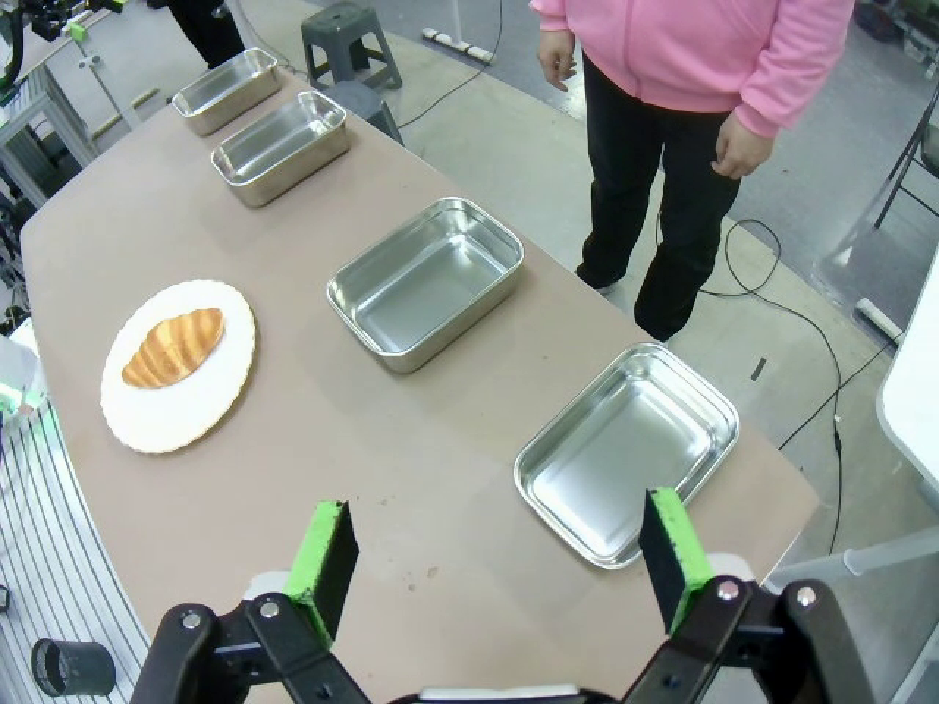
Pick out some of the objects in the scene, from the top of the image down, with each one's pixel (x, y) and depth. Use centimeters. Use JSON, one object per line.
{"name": "gray plastic stool", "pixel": [339, 28], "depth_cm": 172.4}
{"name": "rectangular metal tray", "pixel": [223, 94], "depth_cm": 72.9}
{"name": "gray plastic stool", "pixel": [355, 97], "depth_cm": 149.2}
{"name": "rectangular metal tray", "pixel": [291, 143], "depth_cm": 70.7}
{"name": "rectangular metal tray", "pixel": [410, 295], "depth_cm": 56.9}
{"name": "brown croissant", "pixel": [175, 348], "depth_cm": 52.2}
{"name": "white table", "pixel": [907, 406], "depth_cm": 46.3}
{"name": "white round plate", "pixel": [167, 420], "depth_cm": 51.4}
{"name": "rectangular metal tray", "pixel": [647, 421], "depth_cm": 48.0}
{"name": "white table", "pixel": [457, 581], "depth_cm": 43.3}

